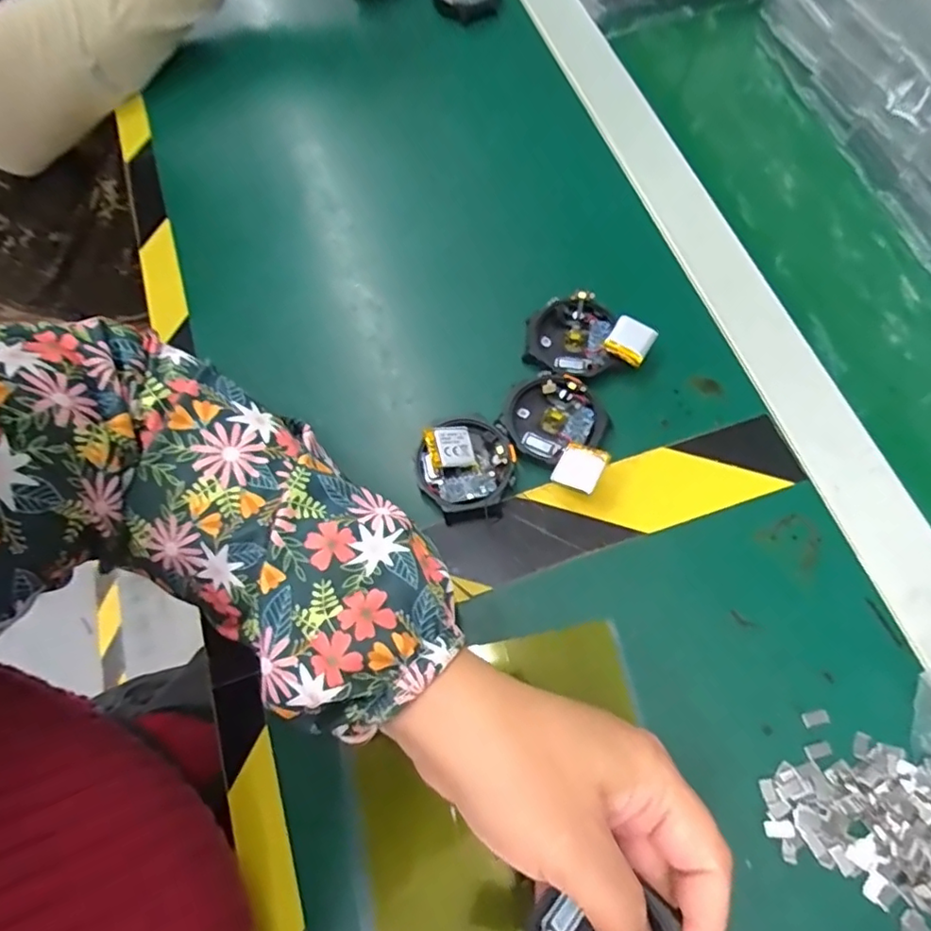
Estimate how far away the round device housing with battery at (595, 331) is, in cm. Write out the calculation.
Edges: (528, 320), (651, 348)
True size ≈ 6.9 cm
Apparent size = sqrt((651 - 528)^2 + (348 - 320)^2) = 126 px
Focal length ≈ 580 px
Distance = focal length * true size / apparent size = 580 * 6.9 / 126 = 31.8 cm
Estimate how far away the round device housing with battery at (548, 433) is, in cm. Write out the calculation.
Edges: (515, 388), (607, 463)
True size ≈ 6.0 cm
Apparent size = sqrt((607 - 515)^2 + (463 - 388)^2) = 119 px
Distance = focal length * true size / apparent size = 580 * 6.0 / 119 = 29.2 cm
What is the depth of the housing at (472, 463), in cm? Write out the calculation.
Edges: (460, 418), (460, 518)
True size ≈ 5.0 cm
Apparent size = 518 - 418 = 100 px
Distance = focal length * true size / apparent size = 580 * 5.0 / 100 = 29.0 cm
